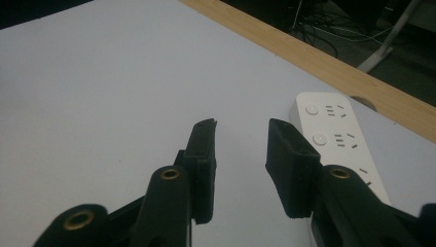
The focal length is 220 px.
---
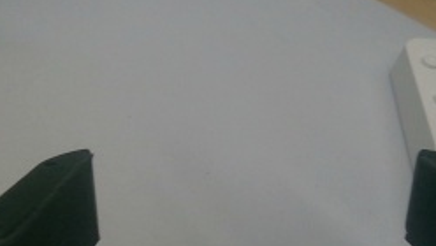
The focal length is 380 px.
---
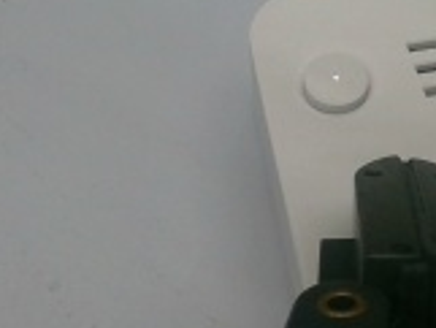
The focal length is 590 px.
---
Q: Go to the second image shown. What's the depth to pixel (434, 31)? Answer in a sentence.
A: The camera is 40.0 centimetres from pixel (434, 31).
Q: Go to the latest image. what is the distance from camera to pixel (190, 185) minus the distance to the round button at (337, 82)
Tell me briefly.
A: Around 2.7 centimetres deeper.
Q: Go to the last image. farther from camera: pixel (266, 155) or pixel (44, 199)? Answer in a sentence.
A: The more distant is pixel (44, 199).
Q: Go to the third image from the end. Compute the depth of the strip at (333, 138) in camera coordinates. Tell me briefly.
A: Estimated at 24.2 centimetres.
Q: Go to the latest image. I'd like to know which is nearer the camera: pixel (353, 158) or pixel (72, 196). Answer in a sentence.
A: The closer one is pixel (353, 158).
